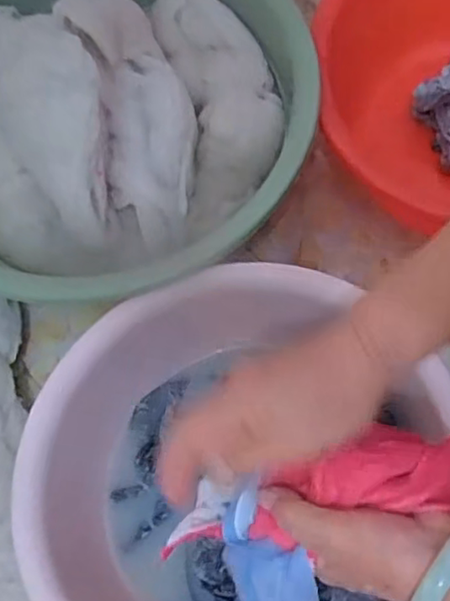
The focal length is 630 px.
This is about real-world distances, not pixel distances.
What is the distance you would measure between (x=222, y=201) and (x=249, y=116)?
0.102m

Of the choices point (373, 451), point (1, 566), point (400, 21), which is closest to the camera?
point (373, 451)

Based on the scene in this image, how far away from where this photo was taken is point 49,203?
2.239 ft

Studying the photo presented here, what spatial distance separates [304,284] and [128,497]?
28.4 centimetres

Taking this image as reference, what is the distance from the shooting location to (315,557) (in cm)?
36.0

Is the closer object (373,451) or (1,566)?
(373,451)

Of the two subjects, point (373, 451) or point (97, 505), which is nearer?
point (373, 451)

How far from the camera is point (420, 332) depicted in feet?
1.089

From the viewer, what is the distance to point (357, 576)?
33.9 centimetres

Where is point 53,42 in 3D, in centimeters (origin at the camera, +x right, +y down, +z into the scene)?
(-15.0, -22.8, 64.1)

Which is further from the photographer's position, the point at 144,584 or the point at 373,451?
the point at 144,584

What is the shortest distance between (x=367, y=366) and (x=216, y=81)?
0.488 metres

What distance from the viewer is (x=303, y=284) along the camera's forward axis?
0.600m

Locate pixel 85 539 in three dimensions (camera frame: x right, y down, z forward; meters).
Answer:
(-0.132, 0.233, 0.607)

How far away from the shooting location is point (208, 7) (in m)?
0.767

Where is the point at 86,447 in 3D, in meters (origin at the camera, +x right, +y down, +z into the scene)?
(-0.136, 0.152, 0.645)

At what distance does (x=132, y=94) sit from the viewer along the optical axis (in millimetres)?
705

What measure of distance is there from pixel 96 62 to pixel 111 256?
0.179m

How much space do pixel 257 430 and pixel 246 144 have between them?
1.430 feet

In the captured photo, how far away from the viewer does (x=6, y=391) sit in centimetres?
70.4

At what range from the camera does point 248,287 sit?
1.991 feet

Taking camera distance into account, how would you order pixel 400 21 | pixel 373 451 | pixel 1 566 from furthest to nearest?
pixel 400 21, pixel 1 566, pixel 373 451

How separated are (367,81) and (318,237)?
0.241m
